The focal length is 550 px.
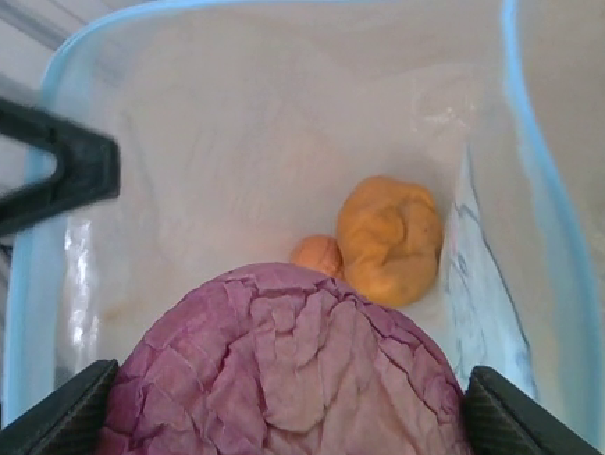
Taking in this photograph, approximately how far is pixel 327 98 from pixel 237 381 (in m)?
0.394

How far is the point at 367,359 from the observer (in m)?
0.079

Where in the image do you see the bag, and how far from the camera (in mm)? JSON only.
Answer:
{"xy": [263, 128], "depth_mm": 474}

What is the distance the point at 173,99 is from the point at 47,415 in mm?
506

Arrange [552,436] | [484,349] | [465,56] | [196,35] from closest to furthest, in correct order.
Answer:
[552,436]
[484,349]
[465,56]
[196,35]

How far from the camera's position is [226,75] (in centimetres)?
51.6

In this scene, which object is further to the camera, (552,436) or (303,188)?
(303,188)

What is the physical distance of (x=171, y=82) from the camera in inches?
21.74

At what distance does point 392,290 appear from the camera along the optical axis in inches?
12.66

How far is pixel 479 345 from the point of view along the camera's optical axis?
0.334 meters

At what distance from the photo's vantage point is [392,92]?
41.7 cm

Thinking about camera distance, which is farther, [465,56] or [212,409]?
[465,56]

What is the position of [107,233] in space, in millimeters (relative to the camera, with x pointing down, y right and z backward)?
(5, -191, -532)

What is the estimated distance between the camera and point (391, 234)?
326 mm

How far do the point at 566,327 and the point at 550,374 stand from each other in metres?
0.028

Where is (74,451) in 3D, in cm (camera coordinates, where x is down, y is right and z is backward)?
(3.1, -3.1, -7.5)

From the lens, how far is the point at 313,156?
43.9 cm

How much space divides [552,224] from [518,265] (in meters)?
0.032
